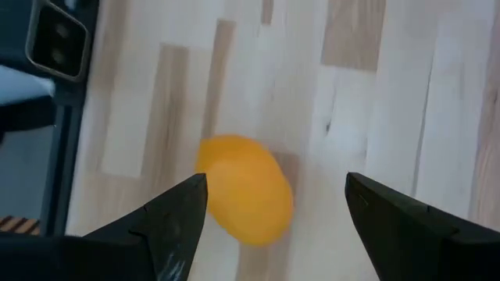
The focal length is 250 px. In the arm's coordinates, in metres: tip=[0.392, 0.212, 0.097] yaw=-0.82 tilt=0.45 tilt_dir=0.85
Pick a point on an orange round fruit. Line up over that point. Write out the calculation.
Orange round fruit: at (246, 187)
Spot straight below the gripper: (274, 178)
Gap right in the image ≈ -0.017 m
Gap up in the image ≈ -0.005 m
Image right, in the arm's axes = (cos(yaw), sin(yaw)) = (cos(-0.82), sin(-0.82)) = (0.682, -0.731)
Image up, in the arm's axes = (-sin(yaw), cos(yaw)) = (0.731, 0.682)
Move = gap right × image right + gap up × image up = -0.017 × (0.682, -0.731) + (-0.005) × (0.731, 0.682) = (-0.015, 0.009) m
New position = tip + move = (0.392, 0.212) + (-0.015, 0.009) = (0.377, 0.221) m
Length of the move = √((-0.015)² + 0.009²) = 0.017 m
Lined up already (within 0.02 m)? 0.017 < 0.02, so yes
